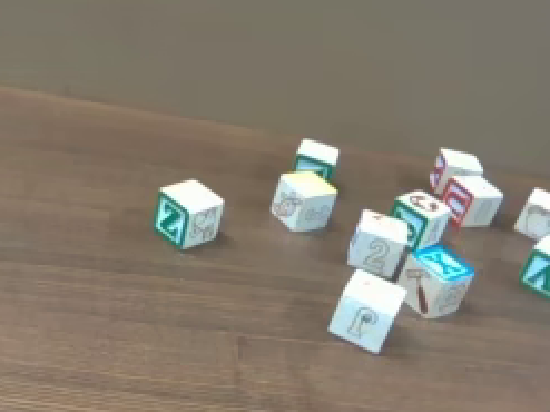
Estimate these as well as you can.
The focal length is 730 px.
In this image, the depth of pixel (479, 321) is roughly forty-seven centimetres.
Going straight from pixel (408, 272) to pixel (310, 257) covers six centimetres.
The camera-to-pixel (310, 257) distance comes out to forty-eight centimetres.
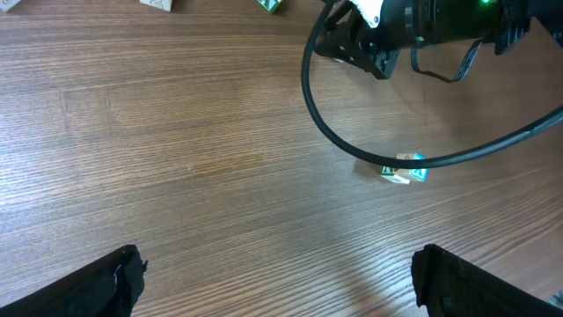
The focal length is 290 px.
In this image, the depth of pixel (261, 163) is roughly thirty-five centimetres.
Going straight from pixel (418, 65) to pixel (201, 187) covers thirty-eight centimetres.
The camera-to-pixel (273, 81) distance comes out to thirty-five centimetres.
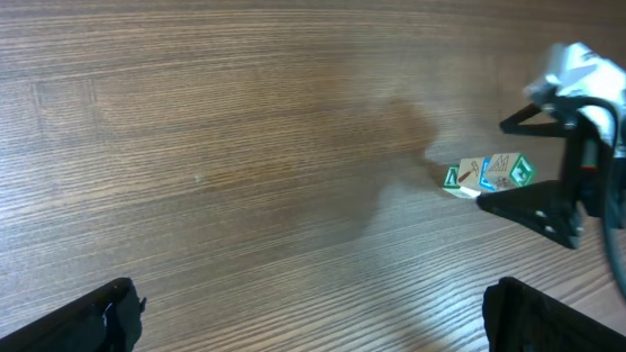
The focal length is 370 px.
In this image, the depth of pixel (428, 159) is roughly forty-one centimetres.
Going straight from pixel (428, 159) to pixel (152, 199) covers twenty-nine centimetres.
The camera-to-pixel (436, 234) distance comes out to forty-one centimetres.
